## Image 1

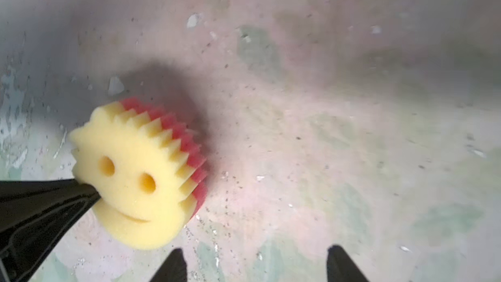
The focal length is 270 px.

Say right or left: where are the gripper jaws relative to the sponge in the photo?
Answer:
Right.
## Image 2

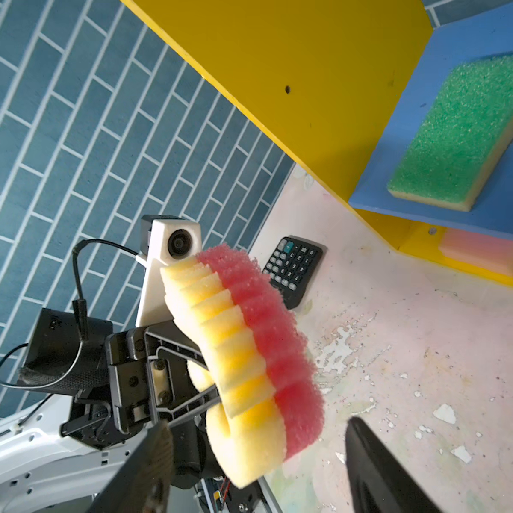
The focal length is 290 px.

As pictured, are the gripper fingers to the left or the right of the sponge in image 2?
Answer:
Left.
